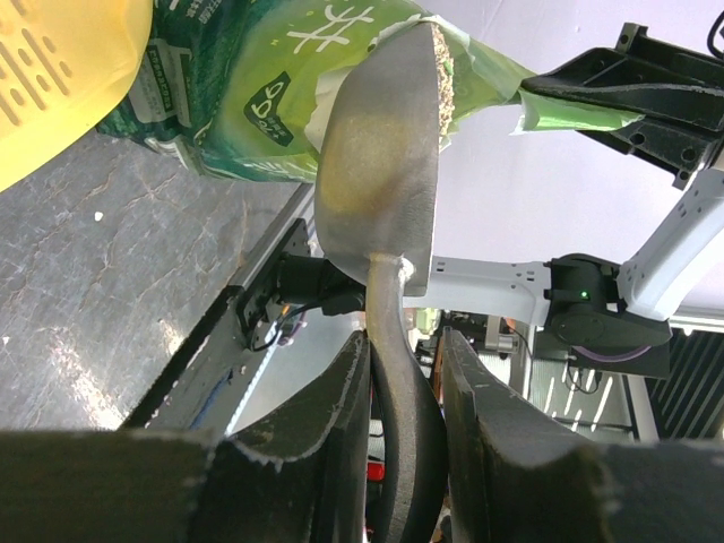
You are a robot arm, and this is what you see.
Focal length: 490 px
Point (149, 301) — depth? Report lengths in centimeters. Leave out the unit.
41.9

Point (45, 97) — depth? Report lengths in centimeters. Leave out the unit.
20.4

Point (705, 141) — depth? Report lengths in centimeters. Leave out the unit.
27.6

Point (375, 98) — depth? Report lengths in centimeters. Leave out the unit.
15.5

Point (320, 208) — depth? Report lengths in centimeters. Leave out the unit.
16.3

